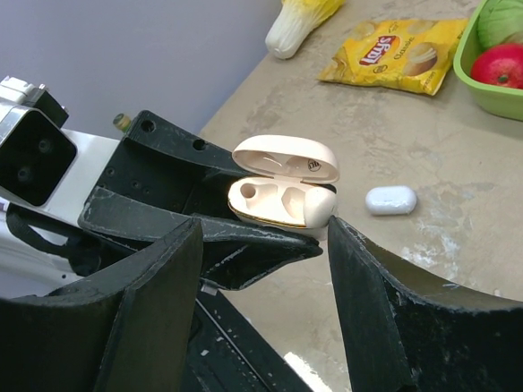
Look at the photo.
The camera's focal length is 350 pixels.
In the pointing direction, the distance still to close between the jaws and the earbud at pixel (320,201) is 0.3 in.
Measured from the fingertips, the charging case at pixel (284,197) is 0.9 in away.
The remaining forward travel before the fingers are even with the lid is 1.1 in.
